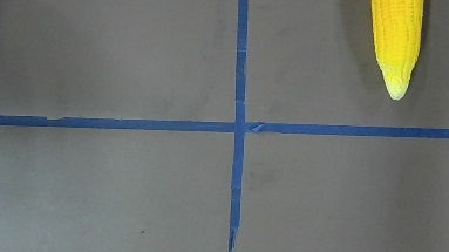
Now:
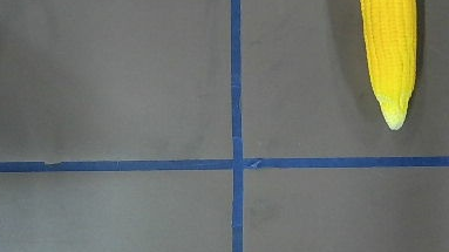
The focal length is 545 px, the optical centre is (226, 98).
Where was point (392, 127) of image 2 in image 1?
[393, 97]
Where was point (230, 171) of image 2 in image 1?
[231, 134]
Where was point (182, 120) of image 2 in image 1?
[186, 81]
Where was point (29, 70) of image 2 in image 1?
[35, 25]
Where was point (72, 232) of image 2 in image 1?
[72, 188]
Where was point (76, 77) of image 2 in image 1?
[82, 34]
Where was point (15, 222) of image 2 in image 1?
[16, 175]
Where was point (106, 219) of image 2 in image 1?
[106, 176]
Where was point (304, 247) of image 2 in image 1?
[300, 212]
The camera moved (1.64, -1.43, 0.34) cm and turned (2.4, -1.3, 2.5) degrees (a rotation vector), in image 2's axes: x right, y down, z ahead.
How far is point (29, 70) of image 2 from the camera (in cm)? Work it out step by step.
Same point in image 1: (35, 25)
Lens distortion: small
Without the rotation = (35, 25) rotated by (-2.4, 1.3, -2.5) degrees = (47, 57)
Shift in x = 47 - 29 = 18 px
Pixels from centre = 47 - 226 = -179 px
Depth = (focal length · move right - pixels from centre · move ahead) / shift = (545 · 1.64 - (-179) · 0.34) / 18 = (893.8 - (-60.86)) / 18 = 954.66 / 18 = 53.0 cm
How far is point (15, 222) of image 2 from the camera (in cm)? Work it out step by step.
Same point in image 1: (16, 175)
Lens distortion: small
Without the rotation = (16, 175) rotated by (-2.4, 1.3, -2.5) degrees = (33, 207)
Shift in x = 33 - 15 = 18 px
Pixels from centre = 33 - 226 = -193 px
Depth = (focal length · move right - pixels from centre · move ahead) / shift = (545 · 1.64 - (-193) · 0.34) / 18 = (893.8 - (-65.62)) / 18 = 959.42 / 18 = 53.3 cm
